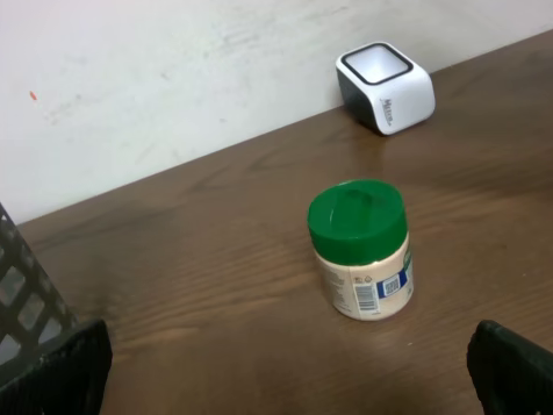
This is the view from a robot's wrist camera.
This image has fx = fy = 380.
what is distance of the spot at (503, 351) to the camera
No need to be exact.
Roughly 0.08 metres from the viewpoint.

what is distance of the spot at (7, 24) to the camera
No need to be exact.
Roughly 0.47 metres from the viewpoint.

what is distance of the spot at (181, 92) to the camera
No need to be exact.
Roughly 0.55 metres from the viewpoint.

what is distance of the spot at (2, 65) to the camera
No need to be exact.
Roughly 0.49 metres from the viewpoint.

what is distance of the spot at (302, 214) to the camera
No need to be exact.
Roughly 0.41 metres from the viewpoint.

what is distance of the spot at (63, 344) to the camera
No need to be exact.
Roughly 0.08 metres from the viewpoint.

